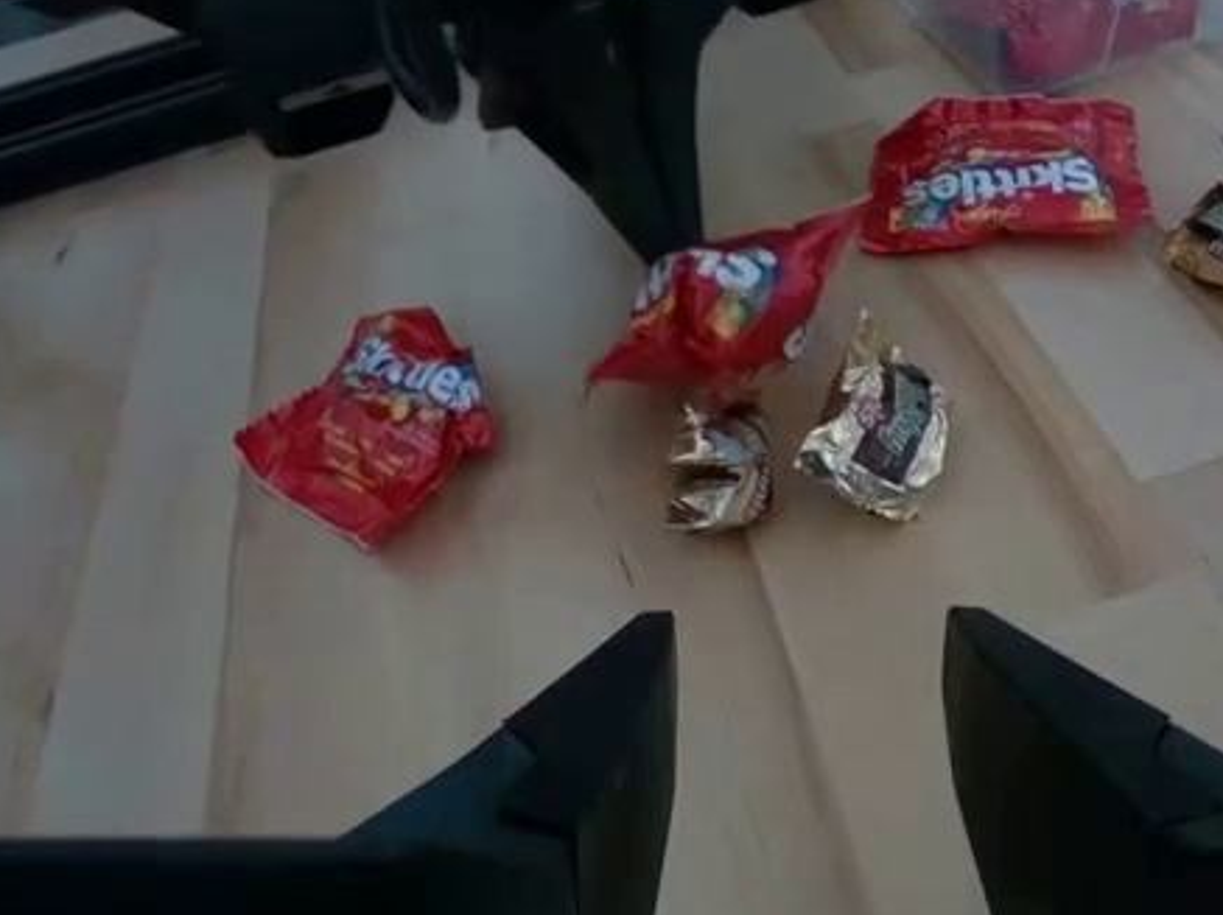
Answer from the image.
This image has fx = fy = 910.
[INFO] the gold-and-dark wrapper at pixel (x=871, y=449) width estimate (cm): 3.0
[INFO] the red candy packet at pixel (x=354, y=449) width estimate (cm): 6.4
[INFO] closer: the red candy packet at pixel (x=354, y=449) or the gold-and-dark wrapper at pixel (x=871, y=449): gold-and-dark wrapper
